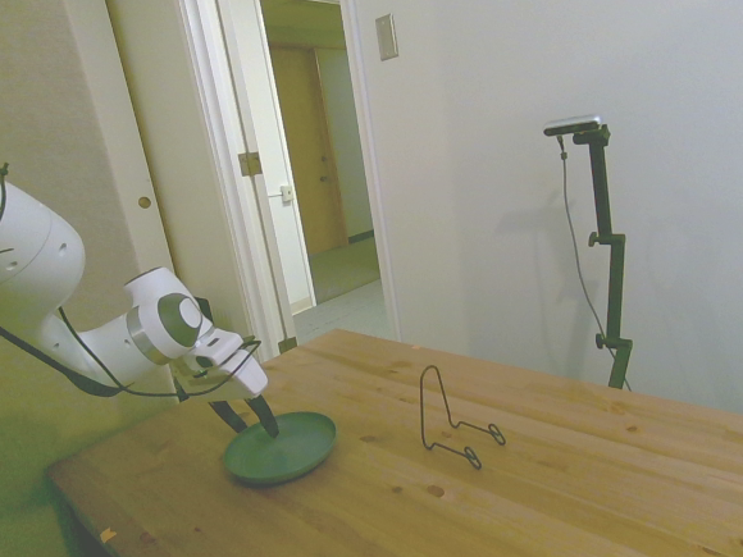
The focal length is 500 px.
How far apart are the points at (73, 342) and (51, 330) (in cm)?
4.8
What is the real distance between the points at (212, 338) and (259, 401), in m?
0.135
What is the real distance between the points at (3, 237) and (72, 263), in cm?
7.6
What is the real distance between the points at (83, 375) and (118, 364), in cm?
4.5
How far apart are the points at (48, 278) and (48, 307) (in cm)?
5.2
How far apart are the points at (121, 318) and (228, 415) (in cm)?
29.0
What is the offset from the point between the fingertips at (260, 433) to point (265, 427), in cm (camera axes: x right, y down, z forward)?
2.2, -2.6, -4.5
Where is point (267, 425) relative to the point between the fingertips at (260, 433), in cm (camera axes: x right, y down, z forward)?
2.4, -2.8, -4.5
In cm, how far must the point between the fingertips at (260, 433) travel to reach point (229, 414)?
6.7
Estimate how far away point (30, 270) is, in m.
0.511
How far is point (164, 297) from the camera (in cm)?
73.9
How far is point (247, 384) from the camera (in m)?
0.811
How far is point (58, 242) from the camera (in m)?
0.532
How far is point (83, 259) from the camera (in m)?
0.571
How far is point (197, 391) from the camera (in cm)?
90.4
